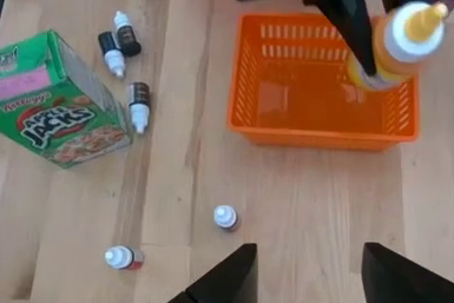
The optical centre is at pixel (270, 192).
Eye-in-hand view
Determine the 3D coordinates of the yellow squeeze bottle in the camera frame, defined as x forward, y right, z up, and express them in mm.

(201, 72, 84)

